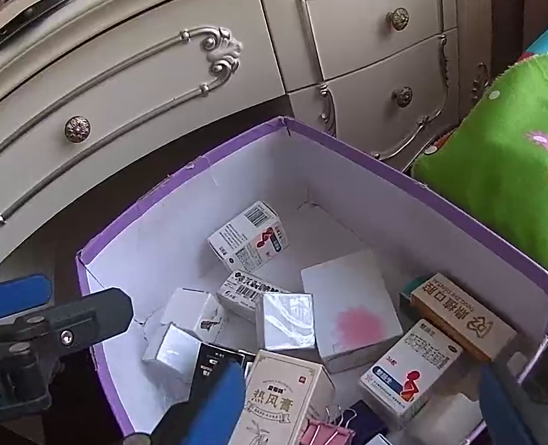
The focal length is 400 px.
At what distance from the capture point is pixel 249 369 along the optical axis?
27.1 centimetres

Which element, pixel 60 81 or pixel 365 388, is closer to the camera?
pixel 365 388

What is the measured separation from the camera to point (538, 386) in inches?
7.66

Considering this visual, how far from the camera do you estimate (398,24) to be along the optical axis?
402mm

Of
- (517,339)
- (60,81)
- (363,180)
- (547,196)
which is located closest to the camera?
(547,196)

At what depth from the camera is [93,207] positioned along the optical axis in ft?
1.56

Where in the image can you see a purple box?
[542, 309]

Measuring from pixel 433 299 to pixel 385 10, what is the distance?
0.34 meters

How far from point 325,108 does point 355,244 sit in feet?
0.57

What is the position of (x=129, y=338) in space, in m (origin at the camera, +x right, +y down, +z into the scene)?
(-0.137, 0.101, 0.341)

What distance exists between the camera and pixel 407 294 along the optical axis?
11.67 inches

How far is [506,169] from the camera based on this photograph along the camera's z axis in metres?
0.23

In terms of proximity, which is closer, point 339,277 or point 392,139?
point 339,277

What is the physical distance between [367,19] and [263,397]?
396mm

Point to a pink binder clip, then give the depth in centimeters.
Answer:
[324, 439], 23.3 centimeters

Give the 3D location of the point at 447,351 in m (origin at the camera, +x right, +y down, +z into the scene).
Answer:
(0.116, 0.089, 0.244)

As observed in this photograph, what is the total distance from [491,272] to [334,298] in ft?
0.42

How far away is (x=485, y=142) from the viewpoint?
24.6 centimetres

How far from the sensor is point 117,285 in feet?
1.19
